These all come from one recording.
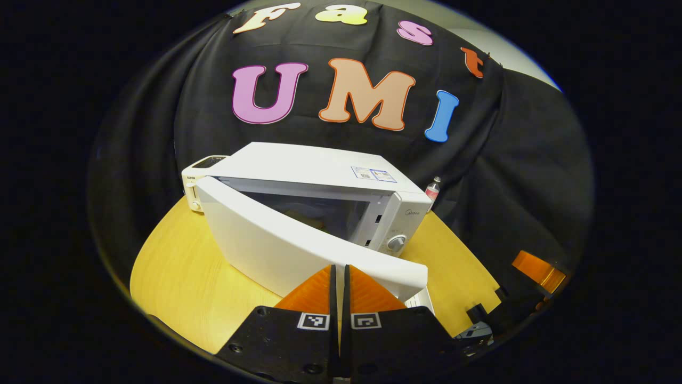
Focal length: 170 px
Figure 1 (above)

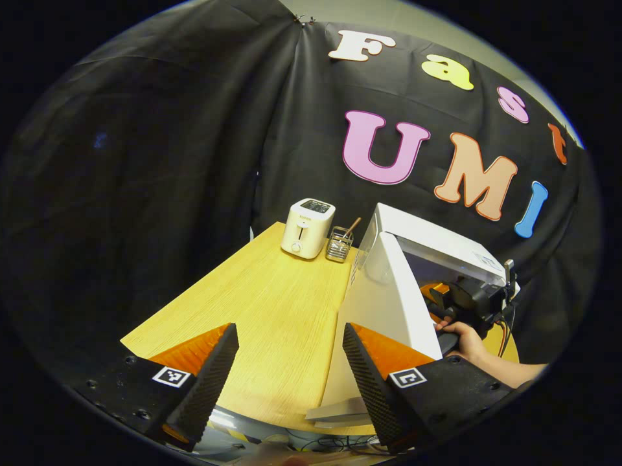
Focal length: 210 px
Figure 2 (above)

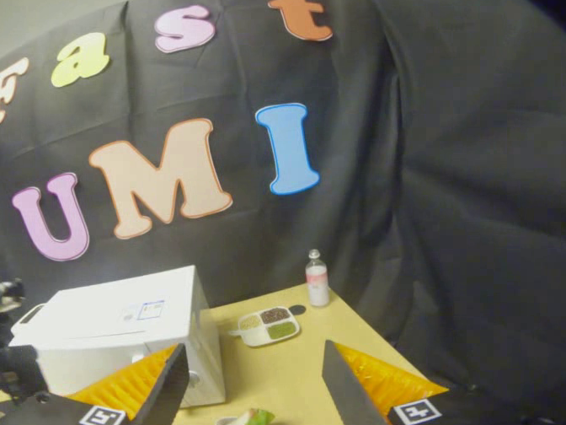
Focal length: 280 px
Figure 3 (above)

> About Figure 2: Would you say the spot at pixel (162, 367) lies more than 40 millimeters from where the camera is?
Yes.
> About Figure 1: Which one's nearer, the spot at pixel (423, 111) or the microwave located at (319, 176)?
microwave located at (319, 176)
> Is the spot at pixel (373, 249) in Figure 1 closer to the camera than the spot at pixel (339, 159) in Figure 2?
Yes.
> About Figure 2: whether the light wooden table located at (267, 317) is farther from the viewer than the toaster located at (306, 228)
No.
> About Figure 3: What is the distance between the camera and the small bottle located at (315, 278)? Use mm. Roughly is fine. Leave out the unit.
731
